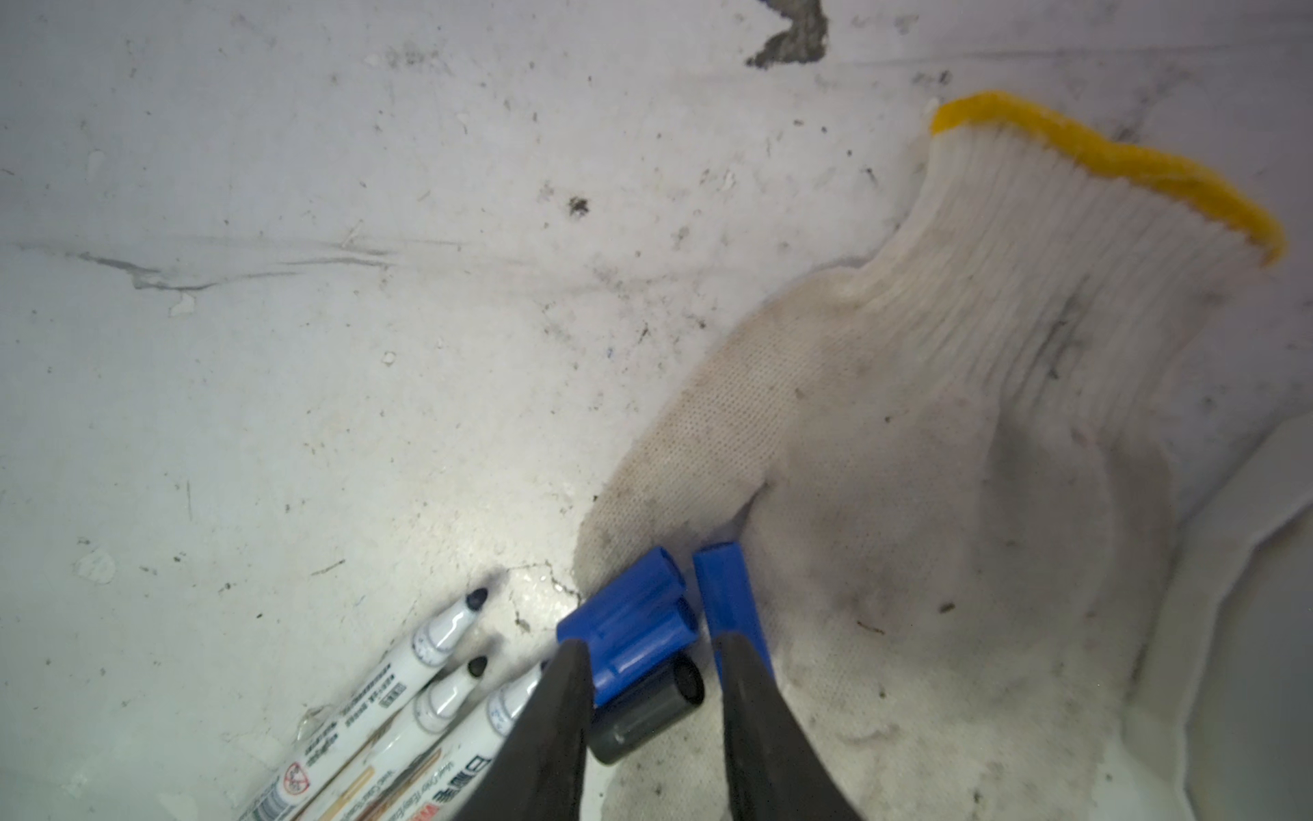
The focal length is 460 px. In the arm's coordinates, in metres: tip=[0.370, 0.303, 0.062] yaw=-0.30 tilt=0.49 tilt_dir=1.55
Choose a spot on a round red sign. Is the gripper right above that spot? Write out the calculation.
Round red sign: pixel (296, 778)
Going straight down, the gripper lands at: (656, 608)
Offset right in the picture: about -0.109 m
Offset up in the picture: about -0.057 m
Picture right, in the arm's axes = (cos(yaw), sin(yaw)) = (cos(-0.30), sin(-0.30)) = (0.955, -0.296)
Picture up, in the arm's axes = (-sin(yaw), cos(yaw)) = (0.296, 0.955)
Move = offset right * picture right + offset up * picture up = -0.109 * (0.955, -0.296) + (-0.057) * (0.296, 0.955) = (-0.121, -0.022) m
Goal = tip + move = (0.370, 0.303) + (-0.121, -0.022) = (0.249, 0.281) m
Distance to move = sqrt((-0.121)^2 + (-0.022)^2) = 0.123 m
Lined up (within 0.02 m)? 0.123 >= 0.02, so no
